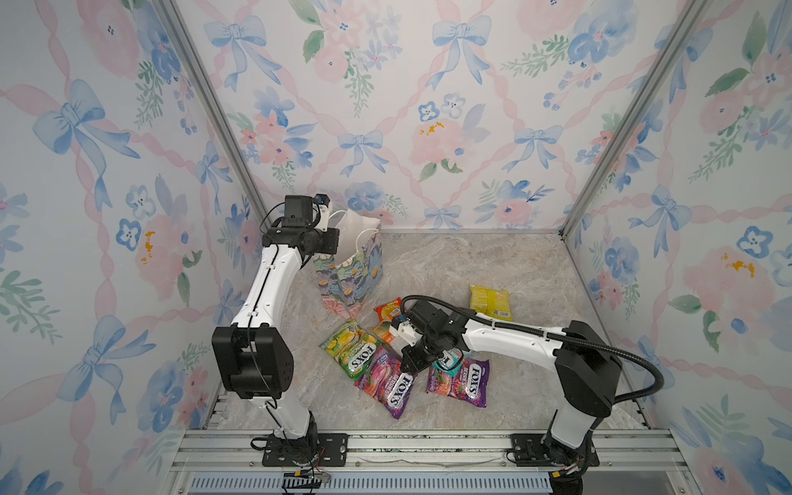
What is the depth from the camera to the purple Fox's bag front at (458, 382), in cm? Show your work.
Physical size: about 16.8 cm
Edges: (427, 380), (488, 383)
Size in the image = sqrt((488 - 427)^2 + (383 - 380)^2) = 61 px
Focal length: about 310 px
Distance = focal length * physical size / size in the image = 310 * 16.8 / 61 = 85.4 cm
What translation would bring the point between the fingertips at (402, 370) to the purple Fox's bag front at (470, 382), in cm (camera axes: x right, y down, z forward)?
18.4, 3.9, 1.7
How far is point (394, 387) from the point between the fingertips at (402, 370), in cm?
4.6
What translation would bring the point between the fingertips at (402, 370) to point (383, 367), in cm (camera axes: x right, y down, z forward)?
-5.0, -0.5, 0.7
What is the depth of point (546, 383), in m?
0.863
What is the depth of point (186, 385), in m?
0.768
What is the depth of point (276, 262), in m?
0.554
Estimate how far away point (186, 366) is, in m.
0.775
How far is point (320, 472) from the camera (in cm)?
71.9
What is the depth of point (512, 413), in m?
0.811
